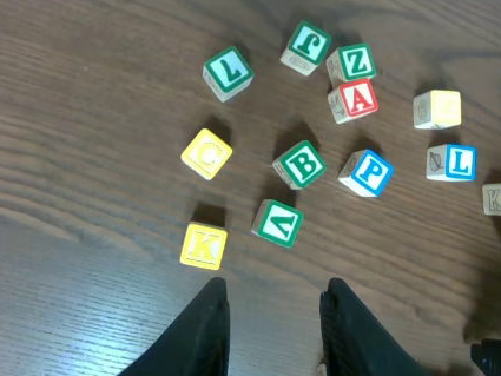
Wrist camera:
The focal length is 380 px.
In a mirror-image copy of this picture, where would the red-faced cube at column 353, row 99 be relative to the green-faced cube at column 226, row 71: left or right? Left
If the image is split into two equal columns numbered 0 and 1 from the right, which holds the red-faced cube at column 353, row 99, column 0 or column 1? Column 0
Using top-left origin pixel coordinates, which of the yellow cube at column 205, row 156 or the red-faced cube at column 353, row 99 has the minimum vertical coordinate? The red-faced cube
